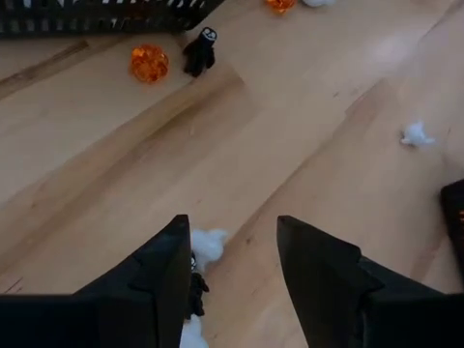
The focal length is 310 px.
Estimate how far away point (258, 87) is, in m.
0.229
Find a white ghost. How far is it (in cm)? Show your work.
Position in the image: (416, 138)
Edge pixels: (407, 126), (421, 145)
Size in the image = √((421 - 407)² + (145 - 126)²) = 24 px
Actual size ≈ 2.1 cm
Depth = focal length × actual size / size in the image = 310 × 2.1 / 24 = 27.1 cm
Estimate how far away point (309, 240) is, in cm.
8.4
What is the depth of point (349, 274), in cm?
6.6
